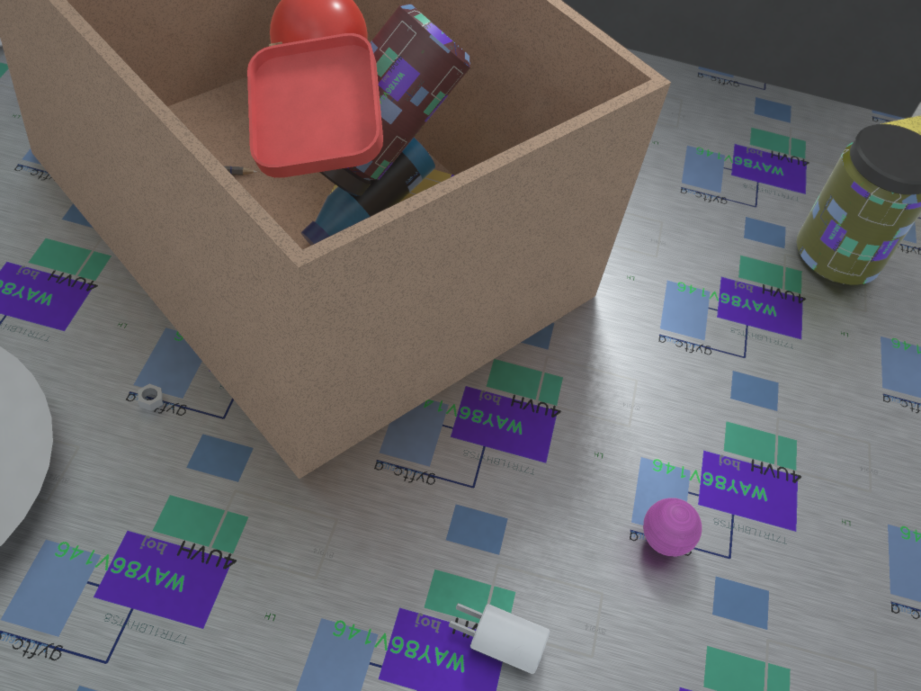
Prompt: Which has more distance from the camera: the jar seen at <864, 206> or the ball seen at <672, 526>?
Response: jar

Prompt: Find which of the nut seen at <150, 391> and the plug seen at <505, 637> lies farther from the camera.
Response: nut

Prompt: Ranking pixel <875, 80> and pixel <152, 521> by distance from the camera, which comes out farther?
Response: pixel <875, 80>

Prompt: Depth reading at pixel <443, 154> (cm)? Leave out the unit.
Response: 90.4

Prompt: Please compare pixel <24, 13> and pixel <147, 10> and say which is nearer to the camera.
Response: pixel <24, 13>

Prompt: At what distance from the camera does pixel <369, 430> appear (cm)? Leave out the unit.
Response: 72.4

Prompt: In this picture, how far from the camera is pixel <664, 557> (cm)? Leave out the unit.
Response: 69.8

